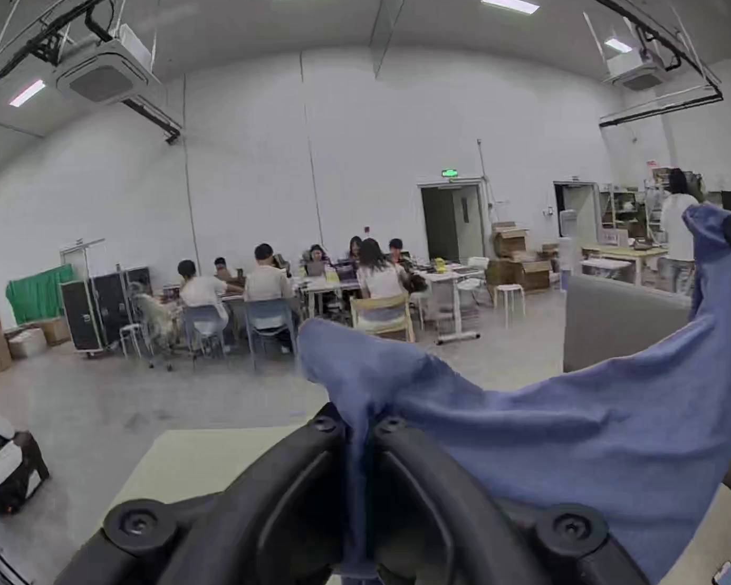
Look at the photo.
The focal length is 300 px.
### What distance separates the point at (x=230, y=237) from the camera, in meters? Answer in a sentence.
Measured from the camera, the point at (x=230, y=237) is 5.54 m away.

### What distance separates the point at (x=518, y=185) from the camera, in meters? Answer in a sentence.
Measured from the camera, the point at (x=518, y=185) is 6.24 m away.

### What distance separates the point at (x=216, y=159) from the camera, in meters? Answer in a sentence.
Measured from the camera, the point at (x=216, y=159) is 5.21 m away.

